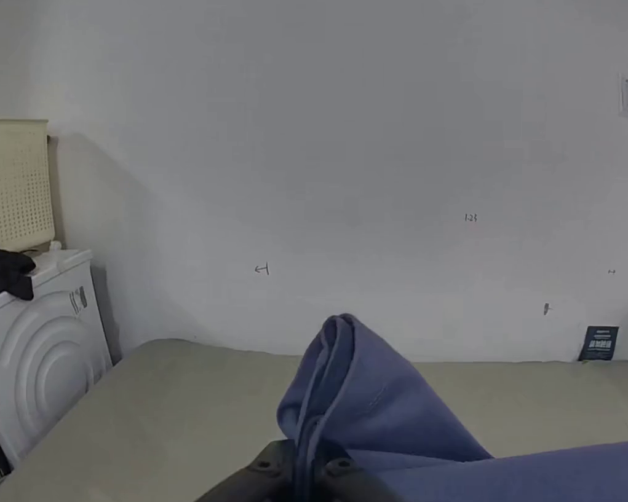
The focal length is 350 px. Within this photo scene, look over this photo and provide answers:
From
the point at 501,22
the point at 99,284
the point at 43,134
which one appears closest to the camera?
the point at 501,22

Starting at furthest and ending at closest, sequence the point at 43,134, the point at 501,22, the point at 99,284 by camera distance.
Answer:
the point at 99,284
the point at 43,134
the point at 501,22

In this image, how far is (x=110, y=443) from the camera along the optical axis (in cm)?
61.2

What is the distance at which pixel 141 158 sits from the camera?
3.430 feet

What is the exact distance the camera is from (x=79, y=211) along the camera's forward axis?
1.11m

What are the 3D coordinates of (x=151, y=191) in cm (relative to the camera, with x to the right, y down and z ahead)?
(-53.3, -20.9, 106.7)

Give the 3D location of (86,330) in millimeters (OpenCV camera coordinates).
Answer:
(-759, 242, 978)

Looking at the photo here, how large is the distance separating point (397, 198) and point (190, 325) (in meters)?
0.81

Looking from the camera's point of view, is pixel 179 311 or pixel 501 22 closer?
pixel 501 22

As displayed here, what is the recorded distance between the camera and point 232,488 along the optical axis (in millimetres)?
73

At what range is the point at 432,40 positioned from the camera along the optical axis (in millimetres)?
875

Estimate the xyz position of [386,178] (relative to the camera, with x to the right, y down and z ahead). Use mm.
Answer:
(208, -213, 987)

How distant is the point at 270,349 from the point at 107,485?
2.319 ft

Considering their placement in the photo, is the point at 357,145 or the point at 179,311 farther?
the point at 179,311

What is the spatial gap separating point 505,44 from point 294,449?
46.43 inches

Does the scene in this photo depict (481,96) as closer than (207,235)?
Yes

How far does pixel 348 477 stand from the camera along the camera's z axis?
0.253ft

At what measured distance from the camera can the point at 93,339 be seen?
1.01m

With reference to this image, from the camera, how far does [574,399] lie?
0.78 m

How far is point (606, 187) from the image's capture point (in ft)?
2.94

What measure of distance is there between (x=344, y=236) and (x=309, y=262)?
0.13 metres

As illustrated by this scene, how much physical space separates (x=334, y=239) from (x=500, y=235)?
0.52m

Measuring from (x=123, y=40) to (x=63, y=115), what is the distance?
0.36 meters
